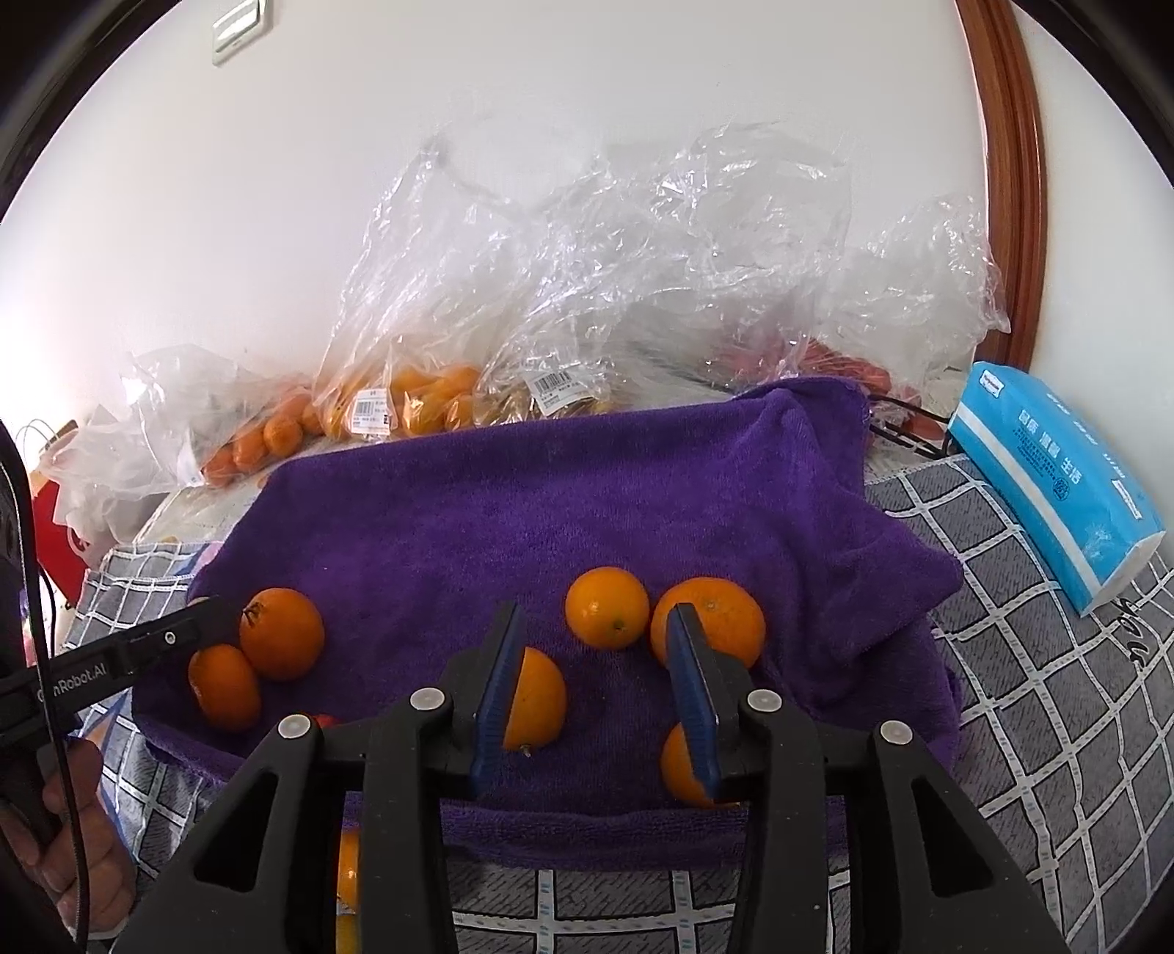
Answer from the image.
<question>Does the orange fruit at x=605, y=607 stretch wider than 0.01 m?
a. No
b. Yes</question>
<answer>b. Yes</answer>
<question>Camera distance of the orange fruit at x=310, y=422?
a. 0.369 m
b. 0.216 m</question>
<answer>a. 0.369 m</answer>
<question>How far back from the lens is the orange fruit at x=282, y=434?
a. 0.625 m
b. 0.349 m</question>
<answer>b. 0.349 m</answer>
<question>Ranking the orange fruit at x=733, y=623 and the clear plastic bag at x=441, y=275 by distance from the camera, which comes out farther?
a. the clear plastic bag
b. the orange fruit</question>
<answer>a. the clear plastic bag</answer>
